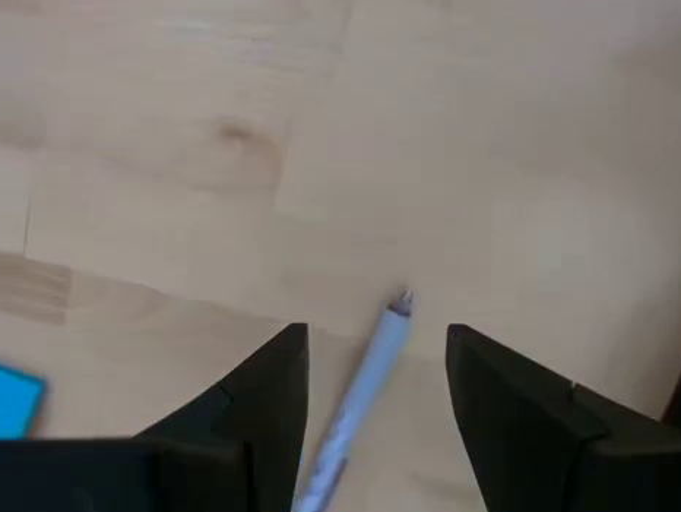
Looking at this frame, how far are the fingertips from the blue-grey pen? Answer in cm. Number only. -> 11.0
